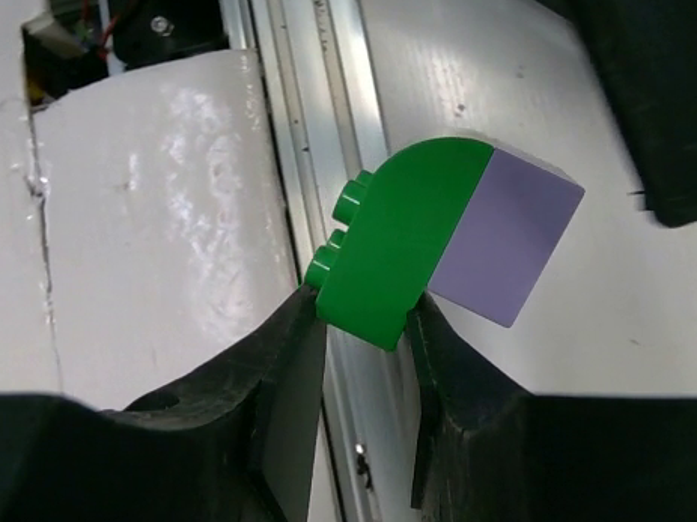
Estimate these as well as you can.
How far apart, point to point, are the spot at x=29, y=152 and the spot at x=303, y=80? Use inches. Just the number. Answer: 7.0
Tell me the distance from the camera to the spot at x=128, y=306. Use inches. Just the number. Answer: 14.0
Distance from camera to the spot at x=303, y=80 minus distance to the spot at x=417, y=340: what is it? Use inches. Just the number. Answer: 10.0
What is the depth value of the spot at x=587, y=118? Use inches. Just the number. Answer: 12.8
Find the distance between the spot at x=128, y=306 and the spot at x=417, y=340. Use inches. Just the number. Answer: 11.3
Need depth of the spot at x=228, y=206 from the camera. Use inches. Just the number. Answer: 13.6
I want to know how far the spot at x=313, y=121 is from the camera. Use inches. Just the number. Answer: 14.0
Estimate, in the real 3D scene, the distance from the spot at x=228, y=206 to the spot at x=587, y=118. Use inches. Just the number. Answer: 8.4
